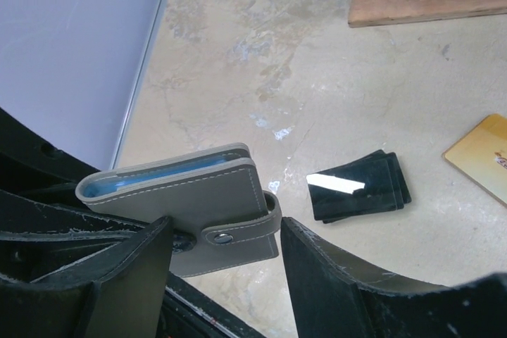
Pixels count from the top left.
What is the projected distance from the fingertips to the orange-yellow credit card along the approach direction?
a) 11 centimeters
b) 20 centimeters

a

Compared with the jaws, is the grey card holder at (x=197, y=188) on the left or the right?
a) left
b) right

a

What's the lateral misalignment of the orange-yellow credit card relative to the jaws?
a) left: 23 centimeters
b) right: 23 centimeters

b

